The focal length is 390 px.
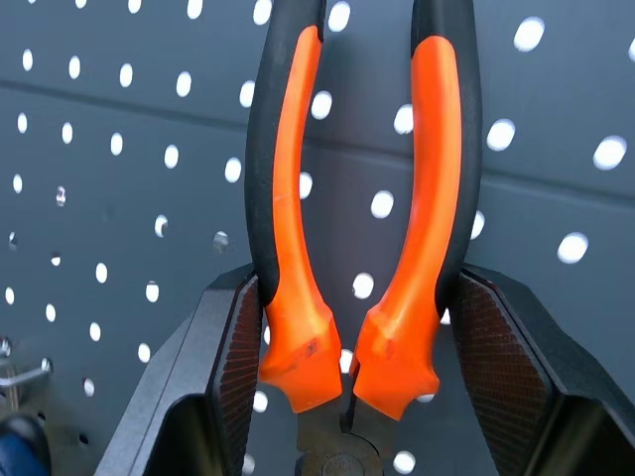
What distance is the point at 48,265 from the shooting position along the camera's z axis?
0.15 metres

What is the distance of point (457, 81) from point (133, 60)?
111 mm

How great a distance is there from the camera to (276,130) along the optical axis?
0.275ft

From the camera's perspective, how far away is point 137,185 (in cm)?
13.6

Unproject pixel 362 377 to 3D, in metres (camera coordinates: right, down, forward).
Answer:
(0.011, 0.031, 0.087)

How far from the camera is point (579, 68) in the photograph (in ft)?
0.31

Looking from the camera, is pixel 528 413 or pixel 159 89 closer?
pixel 528 413

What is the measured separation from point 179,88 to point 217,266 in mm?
60

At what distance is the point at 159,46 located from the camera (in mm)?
131

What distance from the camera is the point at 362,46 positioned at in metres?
0.11

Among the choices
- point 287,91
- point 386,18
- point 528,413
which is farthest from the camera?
point 386,18

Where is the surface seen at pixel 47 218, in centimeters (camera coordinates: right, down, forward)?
(-10.4, -0.8, 15.2)

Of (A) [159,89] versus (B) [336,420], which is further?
(A) [159,89]

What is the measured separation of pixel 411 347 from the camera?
0.08 meters

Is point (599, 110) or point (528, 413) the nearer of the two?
point (528, 413)

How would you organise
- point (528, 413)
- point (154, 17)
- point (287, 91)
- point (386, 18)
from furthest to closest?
point (154, 17) > point (386, 18) > point (287, 91) > point (528, 413)

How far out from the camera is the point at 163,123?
13.1 centimetres

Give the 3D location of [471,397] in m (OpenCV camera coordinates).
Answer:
(0.034, 0.034, 0.083)

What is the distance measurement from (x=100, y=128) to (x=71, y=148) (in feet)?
0.05

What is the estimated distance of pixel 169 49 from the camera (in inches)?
5.08

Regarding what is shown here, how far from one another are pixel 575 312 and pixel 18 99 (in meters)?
0.21

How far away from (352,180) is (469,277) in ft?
0.14

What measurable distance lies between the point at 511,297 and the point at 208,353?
0.06m
